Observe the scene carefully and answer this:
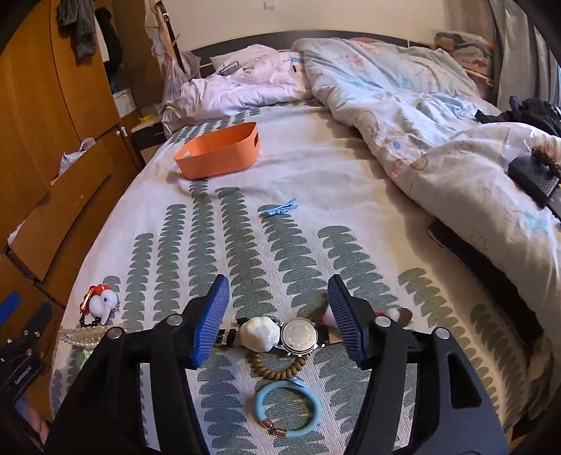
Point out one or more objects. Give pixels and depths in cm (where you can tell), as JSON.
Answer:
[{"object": "orange bin", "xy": [219, 151], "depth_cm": 41.1}, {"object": "tan bead bracelet", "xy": [281, 368]}, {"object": "small blue clip", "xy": [279, 209], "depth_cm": 33.1}, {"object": "white shell-shaped clip", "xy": [261, 335], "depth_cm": 16.3}, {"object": "wristwatch", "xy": [301, 337], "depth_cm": 18.1}, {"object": "light-blue bangle", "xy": [289, 408]}]

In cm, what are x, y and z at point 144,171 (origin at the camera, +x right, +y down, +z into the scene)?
(-43.5, -17.6, 60.3)

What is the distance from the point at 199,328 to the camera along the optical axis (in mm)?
72

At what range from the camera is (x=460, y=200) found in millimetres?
206

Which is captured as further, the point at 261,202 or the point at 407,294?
the point at 261,202

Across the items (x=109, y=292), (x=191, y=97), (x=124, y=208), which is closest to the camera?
(x=109, y=292)

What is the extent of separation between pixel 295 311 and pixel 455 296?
0.204m

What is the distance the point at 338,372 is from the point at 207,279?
196 millimetres

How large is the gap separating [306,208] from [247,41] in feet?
4.990

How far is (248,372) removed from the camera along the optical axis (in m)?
0.175

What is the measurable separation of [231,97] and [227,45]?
88.5cm

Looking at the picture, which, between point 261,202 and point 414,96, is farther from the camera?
point 414,96

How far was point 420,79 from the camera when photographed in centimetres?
77.0

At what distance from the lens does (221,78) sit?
0.814 meters

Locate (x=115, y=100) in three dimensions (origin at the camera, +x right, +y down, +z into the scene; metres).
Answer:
(-1.238, -0.956, 1.114)

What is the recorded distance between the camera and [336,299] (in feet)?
0.325

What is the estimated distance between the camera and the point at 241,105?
0.778 metres

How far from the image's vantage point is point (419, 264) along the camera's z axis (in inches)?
9.29
